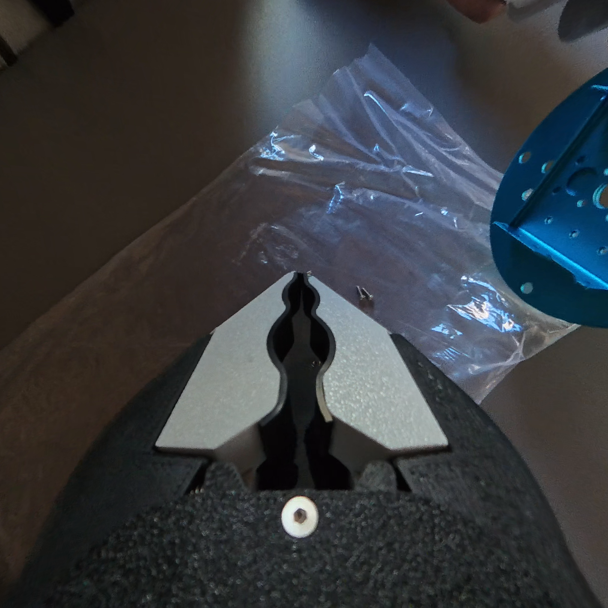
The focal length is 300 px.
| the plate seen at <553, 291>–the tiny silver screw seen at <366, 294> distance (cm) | 7.3 |
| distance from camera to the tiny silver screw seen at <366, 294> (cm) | 15.3 |
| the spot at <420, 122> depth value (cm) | 17.1 |
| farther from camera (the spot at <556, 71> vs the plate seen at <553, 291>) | spot at <556, 71> |
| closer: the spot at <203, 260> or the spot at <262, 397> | spot at <262, 397> |
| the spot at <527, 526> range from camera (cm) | 5.1 |
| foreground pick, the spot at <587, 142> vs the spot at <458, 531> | spot at <458, 531> |
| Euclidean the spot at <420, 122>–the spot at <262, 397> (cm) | 17.4 |
